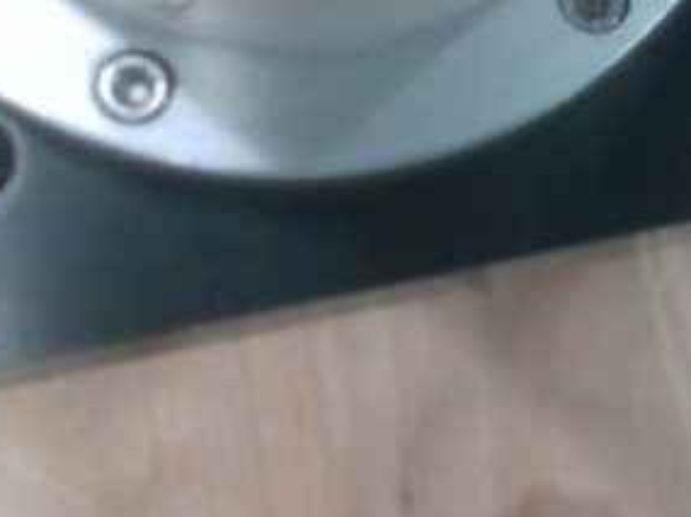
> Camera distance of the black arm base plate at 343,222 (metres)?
Approx. 0.180 m
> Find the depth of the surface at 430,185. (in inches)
Approx. 7.1 in
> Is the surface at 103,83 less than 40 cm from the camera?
Yes
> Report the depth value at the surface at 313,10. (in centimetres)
Approx. 15.8 cm
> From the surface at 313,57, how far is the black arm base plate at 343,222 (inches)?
Approx. 0.8 in
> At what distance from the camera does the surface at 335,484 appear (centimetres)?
Approx. 18.2 cm
